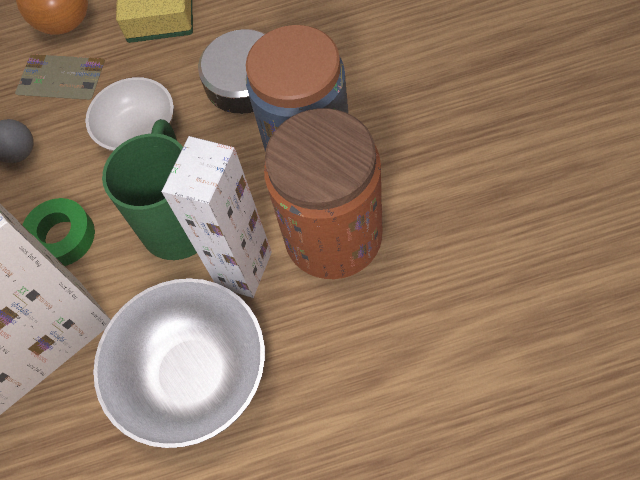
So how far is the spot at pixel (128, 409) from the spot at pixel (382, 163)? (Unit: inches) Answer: 12.4
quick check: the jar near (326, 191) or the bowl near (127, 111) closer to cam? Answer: jar
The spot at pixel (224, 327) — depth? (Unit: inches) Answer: 23.6
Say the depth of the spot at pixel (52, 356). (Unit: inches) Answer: 23.2
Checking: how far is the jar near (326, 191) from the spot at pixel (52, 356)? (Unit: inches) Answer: 10.9
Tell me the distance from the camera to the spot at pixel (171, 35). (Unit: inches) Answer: 29.8
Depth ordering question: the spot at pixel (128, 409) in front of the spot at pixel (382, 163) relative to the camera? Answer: yes
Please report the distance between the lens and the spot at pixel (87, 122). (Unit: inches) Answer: 27.0
